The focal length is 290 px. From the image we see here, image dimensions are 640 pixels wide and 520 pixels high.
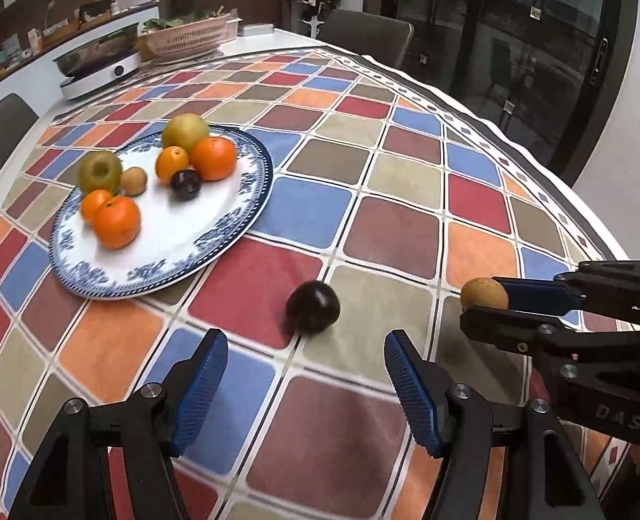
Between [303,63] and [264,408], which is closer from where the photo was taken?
[264,408]

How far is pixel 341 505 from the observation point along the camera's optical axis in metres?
0.104

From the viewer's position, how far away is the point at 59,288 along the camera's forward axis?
0.532 ft

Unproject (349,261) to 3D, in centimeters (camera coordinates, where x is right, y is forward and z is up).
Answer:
(2.0, 19.4, -0.1)

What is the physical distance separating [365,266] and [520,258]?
0.144 m

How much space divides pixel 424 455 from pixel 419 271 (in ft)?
0.392

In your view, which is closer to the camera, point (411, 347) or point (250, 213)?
point (411, 347)

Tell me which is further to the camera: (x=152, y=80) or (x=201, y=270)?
(x=152, y=80)

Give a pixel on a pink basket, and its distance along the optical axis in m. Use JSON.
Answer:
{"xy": [189, 36], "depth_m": 0.486}

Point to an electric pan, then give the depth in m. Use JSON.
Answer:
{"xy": [97, 58], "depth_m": 0.414}

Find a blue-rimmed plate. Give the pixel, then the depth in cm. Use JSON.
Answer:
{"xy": [215, 232], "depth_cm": 19.0}

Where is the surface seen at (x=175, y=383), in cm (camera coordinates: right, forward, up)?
(-4.5, 7.8, -3.9)

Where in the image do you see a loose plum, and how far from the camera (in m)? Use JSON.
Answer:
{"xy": [312, 307], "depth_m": 0.146}

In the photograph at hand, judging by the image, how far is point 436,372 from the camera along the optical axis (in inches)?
3.37

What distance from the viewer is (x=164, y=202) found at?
0.717ft

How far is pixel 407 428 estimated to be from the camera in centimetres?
12.9

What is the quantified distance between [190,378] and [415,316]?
0.135 meters

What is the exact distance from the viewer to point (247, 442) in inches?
4.79

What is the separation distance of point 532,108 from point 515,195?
1132 mm

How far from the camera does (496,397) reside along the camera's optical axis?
5.43 inches

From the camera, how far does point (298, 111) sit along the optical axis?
333 mm
